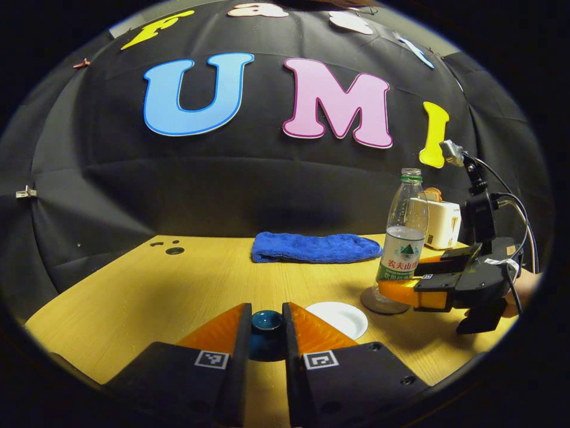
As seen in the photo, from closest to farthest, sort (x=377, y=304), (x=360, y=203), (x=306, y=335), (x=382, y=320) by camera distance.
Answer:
(x=306, y=335) → (x=382, y=320) → (x=377, y=304) → (x=360, y=203)

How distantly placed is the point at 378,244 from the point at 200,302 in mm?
423

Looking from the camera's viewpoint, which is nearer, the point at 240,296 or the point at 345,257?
the point at 240,296

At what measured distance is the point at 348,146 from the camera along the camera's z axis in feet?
1.596

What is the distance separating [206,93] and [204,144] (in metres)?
0.160

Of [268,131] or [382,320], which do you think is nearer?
[382,320]

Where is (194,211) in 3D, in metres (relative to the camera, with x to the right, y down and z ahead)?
(-0.268, -0.008, 0.528)

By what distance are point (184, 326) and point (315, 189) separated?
1.558 ft

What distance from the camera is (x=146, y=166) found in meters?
0.422

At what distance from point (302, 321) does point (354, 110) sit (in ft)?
1.839

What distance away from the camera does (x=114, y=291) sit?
0.215m

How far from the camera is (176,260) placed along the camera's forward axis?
1.316 feet

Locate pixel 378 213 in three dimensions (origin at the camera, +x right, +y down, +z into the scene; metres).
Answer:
(0.317, -0.003, 0.596)

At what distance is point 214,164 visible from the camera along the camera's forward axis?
461 mm

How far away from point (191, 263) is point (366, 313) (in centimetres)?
38.3

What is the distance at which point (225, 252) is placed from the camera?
0.485m

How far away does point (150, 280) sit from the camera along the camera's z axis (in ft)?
0.942

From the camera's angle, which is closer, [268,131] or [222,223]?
[268,131]

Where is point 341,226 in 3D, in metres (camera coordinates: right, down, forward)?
(0.181, 0.045, 0.599)

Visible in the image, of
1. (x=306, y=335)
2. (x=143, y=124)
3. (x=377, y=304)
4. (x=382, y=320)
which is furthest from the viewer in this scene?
(x=143, y=124)

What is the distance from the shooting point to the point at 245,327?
0.317ft

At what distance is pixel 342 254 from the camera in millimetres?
453

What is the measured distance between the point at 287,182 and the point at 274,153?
0.316 feet
